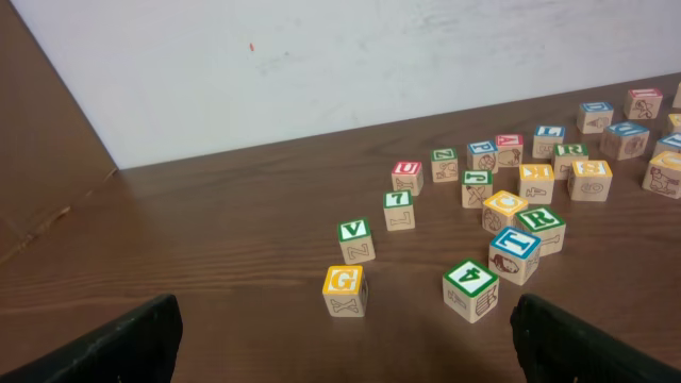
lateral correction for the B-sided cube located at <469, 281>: Right.
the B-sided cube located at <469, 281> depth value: 26 centimetres.
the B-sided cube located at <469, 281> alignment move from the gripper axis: Right by 9 centimetres, down by 10 centimetres.
